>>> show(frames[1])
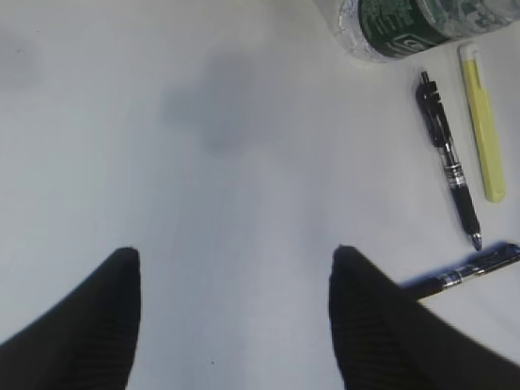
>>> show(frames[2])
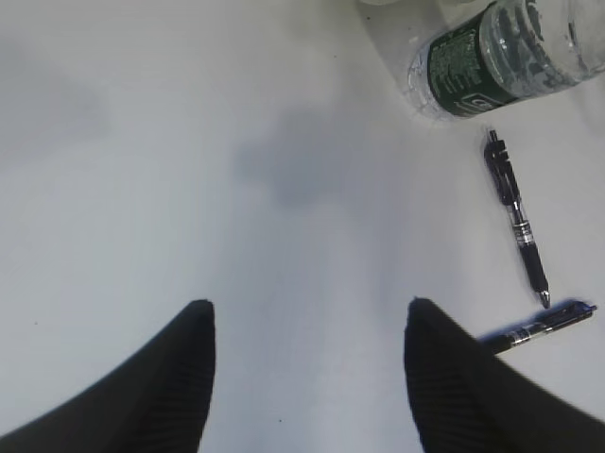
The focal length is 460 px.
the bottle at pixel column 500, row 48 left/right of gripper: Right.
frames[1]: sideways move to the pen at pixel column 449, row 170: Right 0.165 m.
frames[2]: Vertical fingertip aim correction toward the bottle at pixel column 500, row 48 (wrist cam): Up.
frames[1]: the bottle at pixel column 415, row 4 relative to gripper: Right 0.099 m, then up 0.060 m, then forward 0.168 m.
